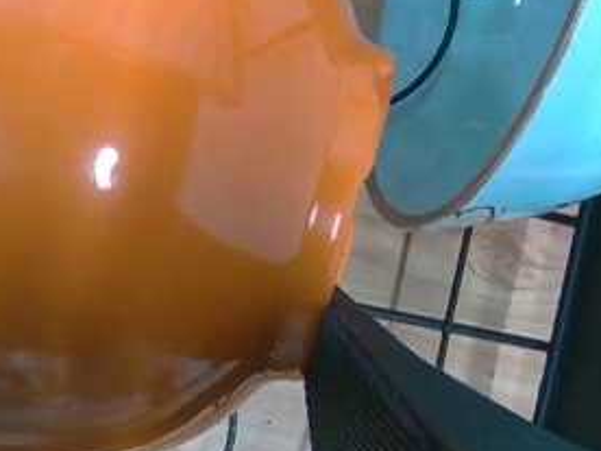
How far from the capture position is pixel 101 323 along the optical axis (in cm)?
11.1

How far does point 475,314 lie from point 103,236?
0.200 meters

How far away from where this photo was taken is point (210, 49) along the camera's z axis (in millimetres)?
113

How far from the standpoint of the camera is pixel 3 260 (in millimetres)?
105

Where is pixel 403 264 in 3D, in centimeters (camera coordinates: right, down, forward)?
(2.9, 1.1, 28.5)

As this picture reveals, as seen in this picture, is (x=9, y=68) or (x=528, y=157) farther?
(x=528, y=157)

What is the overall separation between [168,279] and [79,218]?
14mm

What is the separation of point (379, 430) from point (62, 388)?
0.126ft

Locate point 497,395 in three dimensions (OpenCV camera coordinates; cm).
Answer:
(5.5, 4.9, 28.6)

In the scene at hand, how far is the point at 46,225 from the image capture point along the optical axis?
105mm

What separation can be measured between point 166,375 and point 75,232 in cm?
2.3

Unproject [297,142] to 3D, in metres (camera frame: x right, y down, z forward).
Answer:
(-0.001, -0.011, 0.121)

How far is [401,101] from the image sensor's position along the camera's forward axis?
26.7cm

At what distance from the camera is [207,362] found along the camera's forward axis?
0.396 ft

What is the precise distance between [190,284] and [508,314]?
0.628 ft

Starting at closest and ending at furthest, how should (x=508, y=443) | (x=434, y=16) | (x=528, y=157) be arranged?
(x=508, y=443) < (x=528, y=157) < (x=434, y=16)

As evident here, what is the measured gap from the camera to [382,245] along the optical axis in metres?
0.281

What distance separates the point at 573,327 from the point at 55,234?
0.199m

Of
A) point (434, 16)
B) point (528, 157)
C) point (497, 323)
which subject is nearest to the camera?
point (528, 157)

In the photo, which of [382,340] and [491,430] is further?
[382,340]

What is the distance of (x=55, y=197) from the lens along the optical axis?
105 mm

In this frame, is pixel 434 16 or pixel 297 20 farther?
pixel 434 16

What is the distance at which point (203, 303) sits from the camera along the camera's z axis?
11.7 cm
